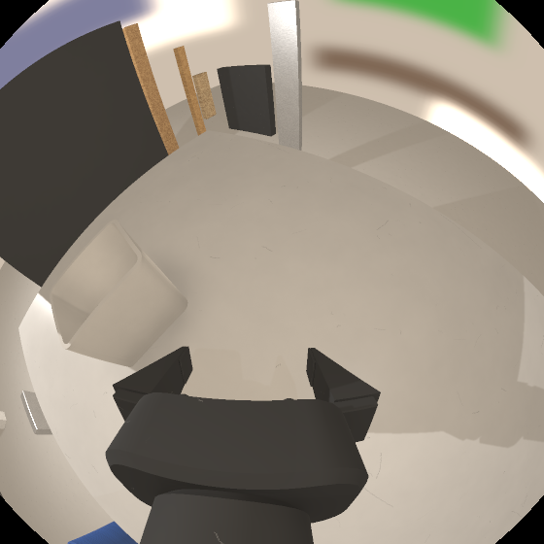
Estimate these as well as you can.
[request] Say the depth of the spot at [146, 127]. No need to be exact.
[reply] 0.48 metres
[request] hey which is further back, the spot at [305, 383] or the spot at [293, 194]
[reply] the spot at [293, 194]
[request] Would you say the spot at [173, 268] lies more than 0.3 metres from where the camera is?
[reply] no
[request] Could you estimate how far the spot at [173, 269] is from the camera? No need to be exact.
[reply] 0.23 metres
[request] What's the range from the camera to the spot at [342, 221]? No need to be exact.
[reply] 0.24 metres
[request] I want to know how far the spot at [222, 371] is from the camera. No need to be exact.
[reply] 0.17 metres
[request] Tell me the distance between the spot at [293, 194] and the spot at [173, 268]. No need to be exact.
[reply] 0.17 metres
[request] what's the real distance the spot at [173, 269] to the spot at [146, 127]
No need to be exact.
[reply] 0.56 metres
